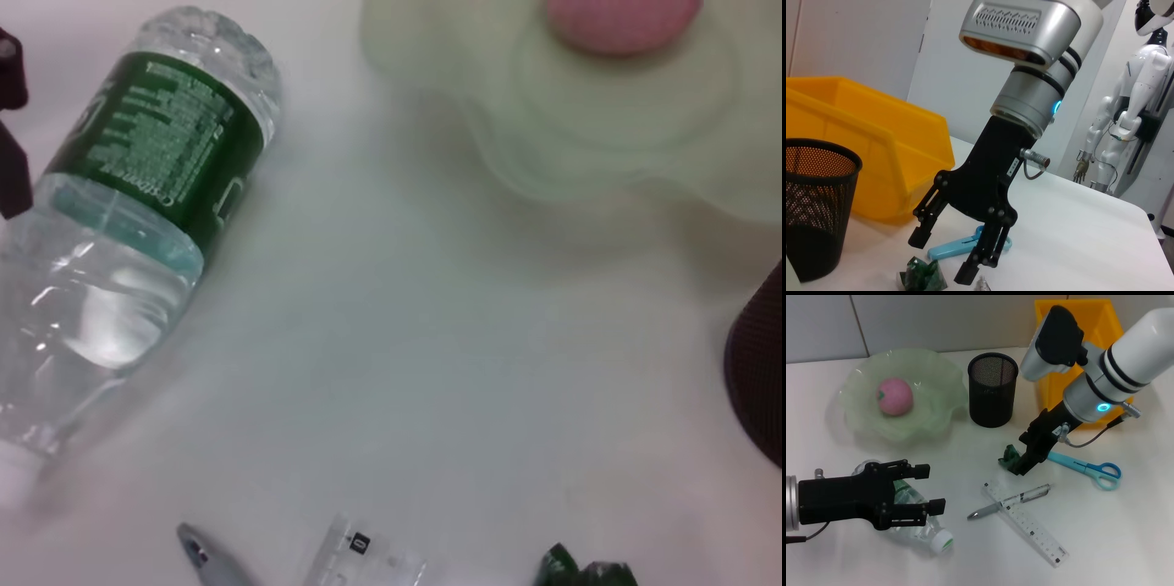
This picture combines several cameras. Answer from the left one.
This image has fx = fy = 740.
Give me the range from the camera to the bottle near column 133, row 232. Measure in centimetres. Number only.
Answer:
23.5
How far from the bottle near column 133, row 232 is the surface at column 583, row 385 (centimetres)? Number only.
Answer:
15.5
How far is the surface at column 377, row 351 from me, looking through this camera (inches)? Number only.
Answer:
10.2
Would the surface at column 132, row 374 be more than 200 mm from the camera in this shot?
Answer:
yes
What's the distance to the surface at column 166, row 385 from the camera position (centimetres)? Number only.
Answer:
26.0
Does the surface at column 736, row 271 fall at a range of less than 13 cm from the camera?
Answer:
no
